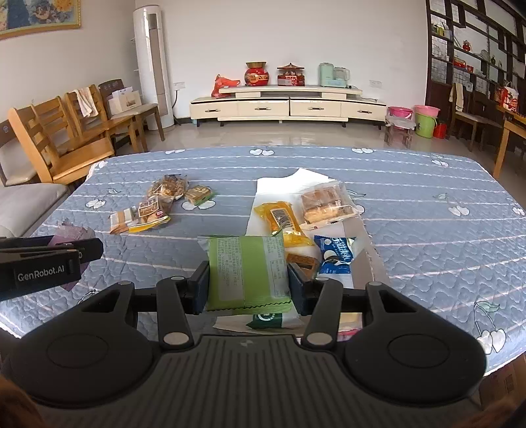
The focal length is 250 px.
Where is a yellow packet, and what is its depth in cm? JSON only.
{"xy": [278, 214], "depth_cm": 35.3}
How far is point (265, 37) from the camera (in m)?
2.328
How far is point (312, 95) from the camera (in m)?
2.476
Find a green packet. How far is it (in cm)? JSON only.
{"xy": [249, 277], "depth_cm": 12.3}
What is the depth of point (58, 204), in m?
0.778
